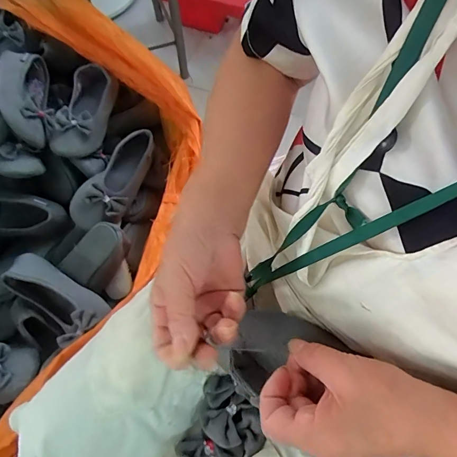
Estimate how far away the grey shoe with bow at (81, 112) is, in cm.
77.0
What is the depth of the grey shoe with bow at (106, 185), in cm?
72.5
